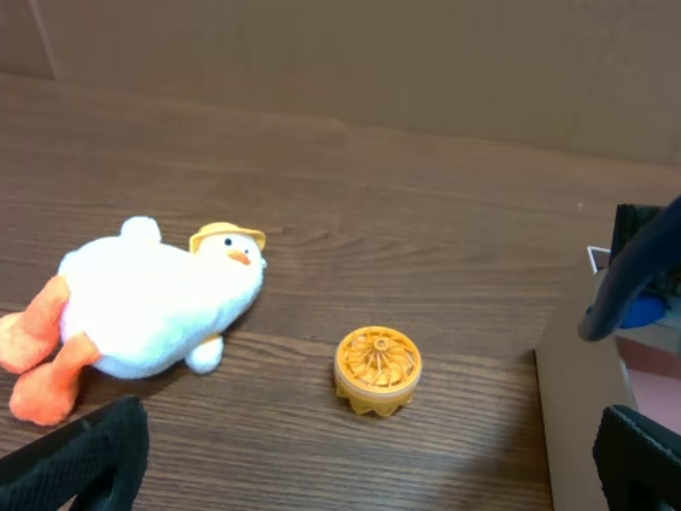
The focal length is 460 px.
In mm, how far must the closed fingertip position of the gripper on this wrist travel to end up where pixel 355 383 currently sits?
167

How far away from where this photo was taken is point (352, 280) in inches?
14.19

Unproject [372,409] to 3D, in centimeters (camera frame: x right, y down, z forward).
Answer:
(1.9, 8.8, 26.1)

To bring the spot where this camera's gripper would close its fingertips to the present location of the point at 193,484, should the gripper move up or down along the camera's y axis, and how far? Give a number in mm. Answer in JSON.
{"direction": "down", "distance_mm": 80}

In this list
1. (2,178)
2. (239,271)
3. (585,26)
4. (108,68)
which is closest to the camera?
(239,271)

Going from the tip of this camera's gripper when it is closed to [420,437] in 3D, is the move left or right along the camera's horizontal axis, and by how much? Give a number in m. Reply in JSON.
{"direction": "right", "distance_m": 0.040}

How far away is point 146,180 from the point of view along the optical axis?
0.449 metres

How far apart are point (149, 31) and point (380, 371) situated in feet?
1.658

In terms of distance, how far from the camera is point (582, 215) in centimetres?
46.3

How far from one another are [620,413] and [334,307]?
0.259 metres

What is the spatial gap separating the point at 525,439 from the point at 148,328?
0.219 m

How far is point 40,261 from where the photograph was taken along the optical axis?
35.2 cm

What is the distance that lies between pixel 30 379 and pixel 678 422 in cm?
37.5

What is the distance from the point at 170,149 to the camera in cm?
50.0

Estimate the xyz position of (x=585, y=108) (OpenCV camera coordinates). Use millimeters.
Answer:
(302, -182, 546)

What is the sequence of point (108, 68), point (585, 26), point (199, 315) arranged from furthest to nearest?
point (108, 68), point (585, 26), point (199, 315)

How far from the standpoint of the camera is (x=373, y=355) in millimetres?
274

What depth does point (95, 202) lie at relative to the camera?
1.363 ft

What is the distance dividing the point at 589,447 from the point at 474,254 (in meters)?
0.213

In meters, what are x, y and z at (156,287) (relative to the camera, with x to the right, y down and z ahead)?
(-0.096, 0.017, 0.251)

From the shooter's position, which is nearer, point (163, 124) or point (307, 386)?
point (307, 386)

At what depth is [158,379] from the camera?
10.99 inches

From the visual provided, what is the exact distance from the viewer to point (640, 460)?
7.5cm

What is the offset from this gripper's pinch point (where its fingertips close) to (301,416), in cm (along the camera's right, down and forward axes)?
(-2.8, 5.8, 17.1)

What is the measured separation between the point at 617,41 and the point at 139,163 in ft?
1.753

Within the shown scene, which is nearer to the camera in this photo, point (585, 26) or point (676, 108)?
point (585, 26)

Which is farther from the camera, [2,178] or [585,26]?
[585,26]
